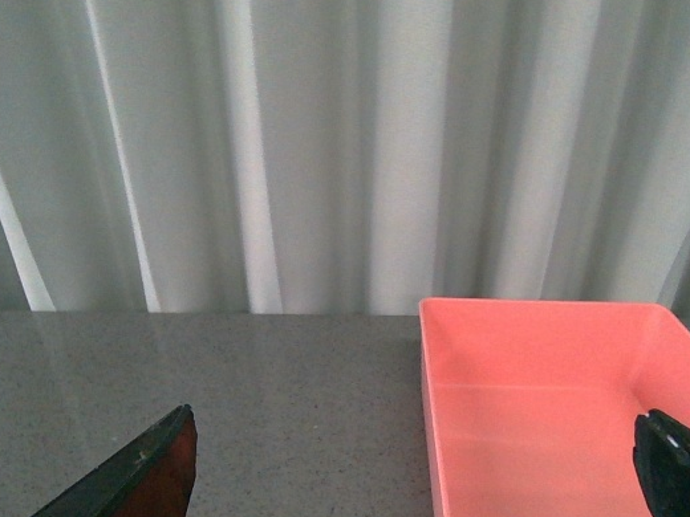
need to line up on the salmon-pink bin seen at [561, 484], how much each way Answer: 16.2 cm right, 29.0 cm down
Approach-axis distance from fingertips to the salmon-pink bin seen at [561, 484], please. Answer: 23.8 cm
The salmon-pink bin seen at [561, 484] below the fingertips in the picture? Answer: yes
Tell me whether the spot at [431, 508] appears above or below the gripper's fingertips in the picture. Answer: below
